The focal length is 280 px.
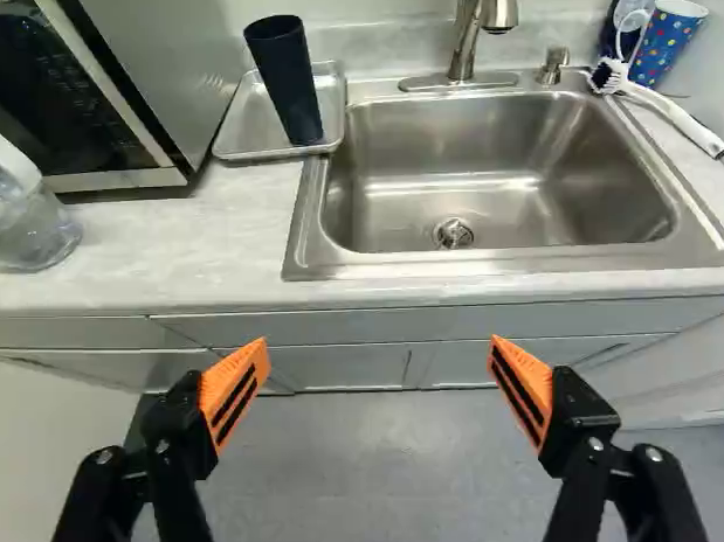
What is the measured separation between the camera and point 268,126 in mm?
593

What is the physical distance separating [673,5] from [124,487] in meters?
0.93

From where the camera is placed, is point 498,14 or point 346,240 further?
point 346,240

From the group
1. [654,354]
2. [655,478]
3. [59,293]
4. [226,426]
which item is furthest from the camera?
[654,354]

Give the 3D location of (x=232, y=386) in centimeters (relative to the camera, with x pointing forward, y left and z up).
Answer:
(13.9, 6.4, -5.7)

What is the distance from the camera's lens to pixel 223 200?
48.5 centimetres

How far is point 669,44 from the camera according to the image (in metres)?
0.47

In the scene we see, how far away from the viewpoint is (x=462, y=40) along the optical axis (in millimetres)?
527

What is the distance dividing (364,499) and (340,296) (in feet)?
2.96

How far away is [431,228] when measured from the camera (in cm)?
68.5

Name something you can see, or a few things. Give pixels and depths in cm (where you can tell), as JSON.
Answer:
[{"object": "tray", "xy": [243, 139], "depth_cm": 56.6}, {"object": "faucet", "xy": [475, 29]}, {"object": "sink", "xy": [492, 176], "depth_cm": 72.8}, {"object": "brush", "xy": [653, 96], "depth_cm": 50.0}, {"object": "table", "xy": [166, 263], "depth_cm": 42.3}, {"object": "dotted cup", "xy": [668, 36], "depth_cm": 45.8}]

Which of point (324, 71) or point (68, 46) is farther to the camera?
point (324, 71)

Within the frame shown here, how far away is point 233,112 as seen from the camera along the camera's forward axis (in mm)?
592

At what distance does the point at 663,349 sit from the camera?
0.55 m

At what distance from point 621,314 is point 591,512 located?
17.88 inches

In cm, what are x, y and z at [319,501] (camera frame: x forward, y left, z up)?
(91.1, 14.1, -77.2)

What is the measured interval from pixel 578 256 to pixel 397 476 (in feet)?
3.07

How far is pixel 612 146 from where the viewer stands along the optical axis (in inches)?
19.86
